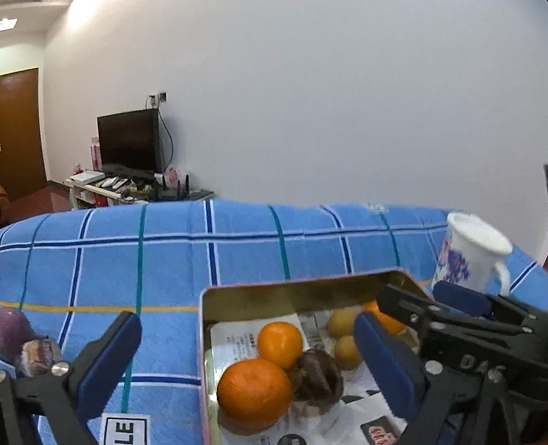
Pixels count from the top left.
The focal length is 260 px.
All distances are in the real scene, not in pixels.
As the crow flies, the spot at (32, 223) to the spot at (117, 305) is 19.1 cm.
The spot at (117, 305) has a depth from the camera of 20.6 cm.
The camera sees the spot at (271, 92) at a depth of 119.6 cm.
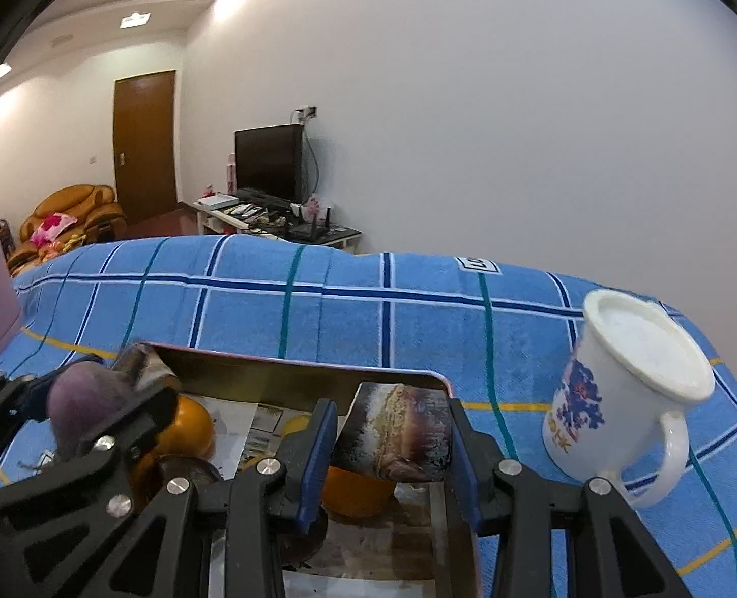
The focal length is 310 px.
As the crow flies, the spot at (227, 128) to the spot at (509, 129) is 233.1 cm.
The spot at (509, 129) has a depth from the camera of 89.2 cm.
The camera sees the spot at (214, 317) at a depth of 23.1 cm.
